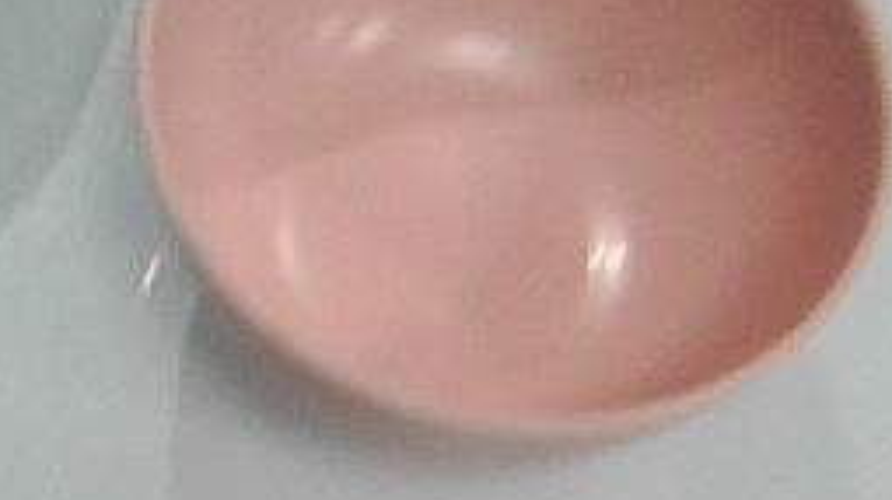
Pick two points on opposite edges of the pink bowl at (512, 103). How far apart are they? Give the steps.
Real span ~ 13.4 cm
Edges: (141, 104), (886, 104)
Span in pixels = 886 - 141 = 745 px
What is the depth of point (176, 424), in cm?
34.5
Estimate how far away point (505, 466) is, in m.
0.329
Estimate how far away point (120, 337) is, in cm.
35.2
